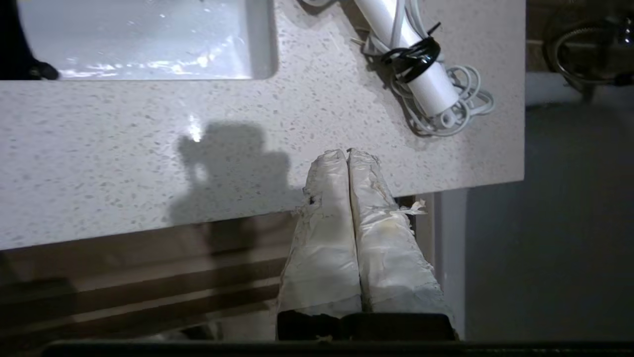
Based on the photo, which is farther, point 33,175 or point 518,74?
point 518,74

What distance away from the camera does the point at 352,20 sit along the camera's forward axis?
0.329 m

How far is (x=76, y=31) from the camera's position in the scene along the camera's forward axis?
0.357 metres

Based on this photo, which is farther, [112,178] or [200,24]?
[200,24]

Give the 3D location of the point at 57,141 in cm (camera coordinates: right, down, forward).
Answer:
(-21.5, -3.3, 25.7)

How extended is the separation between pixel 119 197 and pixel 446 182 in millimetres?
339

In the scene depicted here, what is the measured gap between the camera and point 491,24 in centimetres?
39.7

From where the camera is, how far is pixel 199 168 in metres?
0.288

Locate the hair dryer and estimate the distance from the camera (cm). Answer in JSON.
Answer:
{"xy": [421, 74], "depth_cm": 30.4}

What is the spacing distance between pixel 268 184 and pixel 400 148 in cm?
15.1

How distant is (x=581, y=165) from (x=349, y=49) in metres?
0.575

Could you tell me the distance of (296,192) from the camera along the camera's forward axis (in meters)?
0.316

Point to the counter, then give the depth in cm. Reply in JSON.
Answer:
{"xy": [149, 163], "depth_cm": 27.6}

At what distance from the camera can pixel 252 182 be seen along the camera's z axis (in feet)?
0.993

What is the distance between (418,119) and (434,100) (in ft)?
0.132

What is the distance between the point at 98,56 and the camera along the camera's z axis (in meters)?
0.370

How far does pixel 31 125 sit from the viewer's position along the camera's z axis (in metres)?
0.252

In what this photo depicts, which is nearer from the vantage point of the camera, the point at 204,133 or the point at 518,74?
the point at 204,133

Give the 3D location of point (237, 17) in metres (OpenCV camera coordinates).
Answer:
(-0.104, -0.206, 0.398)
